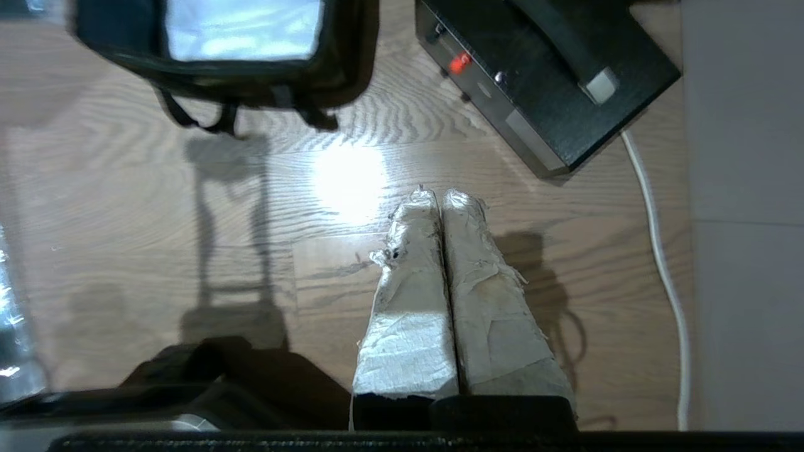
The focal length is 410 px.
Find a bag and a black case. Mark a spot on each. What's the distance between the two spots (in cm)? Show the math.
Bag: at (230, 64), depth ~ 46.3 cm
Black case: at (517, 82), depth ~ 46.0 cm
Offset across the image ~ 33.1 cm
Depth offset = 46.3 - 46.0 = 0.3 cm
Total distance = sqrt(offset across the image**2 + depth offset**2) = sqrt(33.1**2 + 0.3**2) = 33.1 cm
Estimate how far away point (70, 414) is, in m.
0.394
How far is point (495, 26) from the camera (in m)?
0.460
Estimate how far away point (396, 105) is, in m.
0.613
